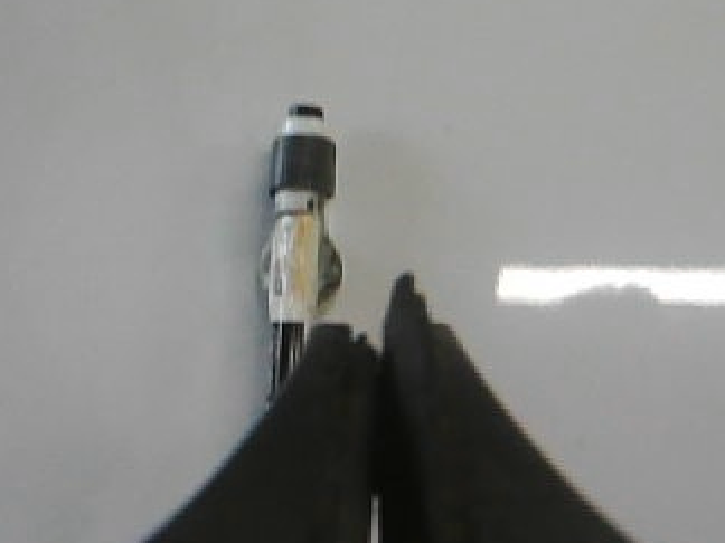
1. Taking depth into account, what's the distance between the spot at (27, 5) and the spot at (336, 271)? No need to be exact.
It's about 16 cm.
2. Taking depth into account, what's the distance between the spot at (697, 414) and the spot at (468, 48)? No need to be exact.
It's about 16 cm.
3. Taking depth into account, what's the distance between the spot at (227, 293) and the spot at (638, 199)? No need to be exact.
It's about 16 cm.
4. Quick one: depth of the spot at (468, 48)? No need to be exact.
About 41 cm.
5. the depth at the spot at (697, 414)? No need to be exact.
40 cm from the camera.
6. Distance of the spot at (638, 199) from the lens? No need to be exact.
Maybe 40 cm.
7. For this image, determine the depth of the spot at (227, 293). No need to be exact.
41 cm from the camera.
